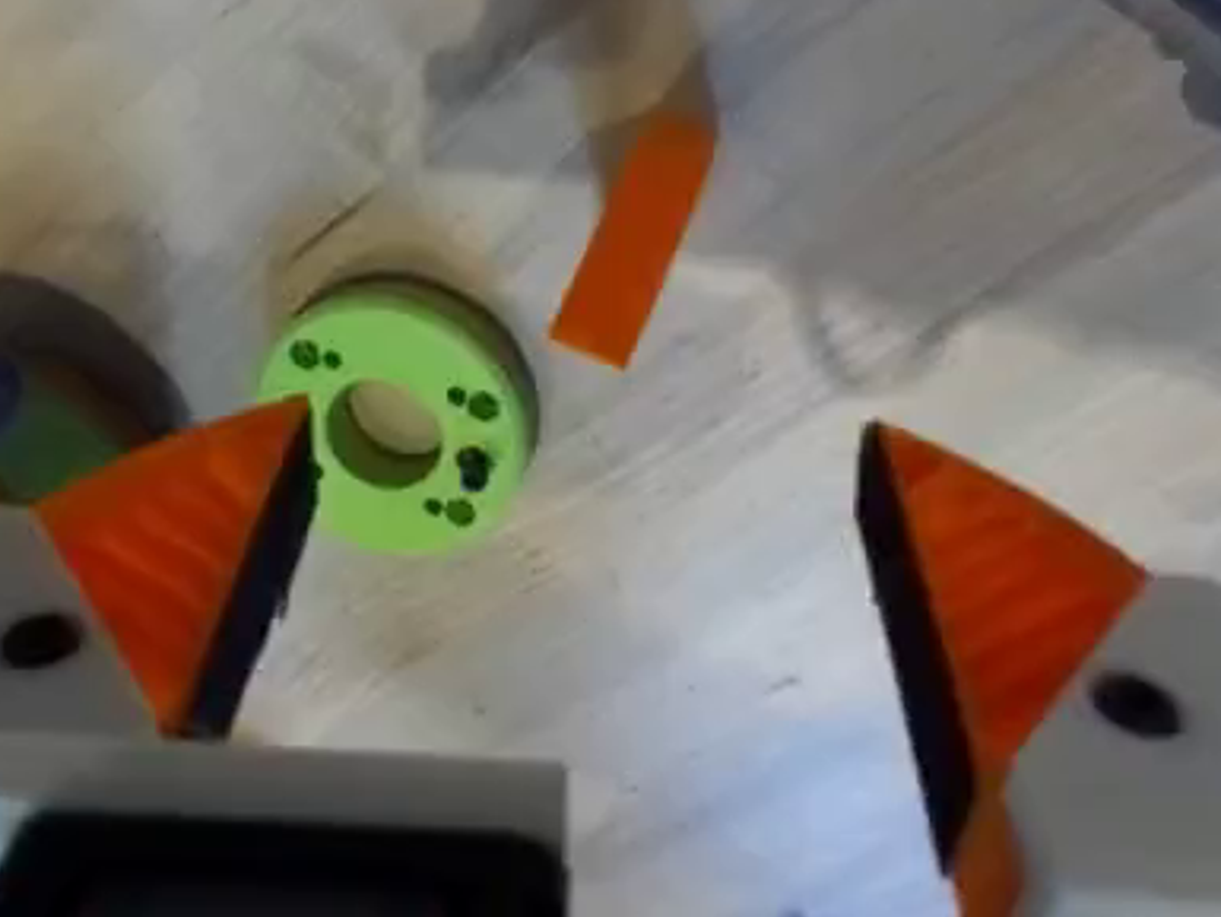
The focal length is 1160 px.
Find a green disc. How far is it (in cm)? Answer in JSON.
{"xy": [391, 331], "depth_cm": 34.2}
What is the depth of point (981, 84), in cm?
30.2
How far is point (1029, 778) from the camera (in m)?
0.111
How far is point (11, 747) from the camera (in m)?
0.106
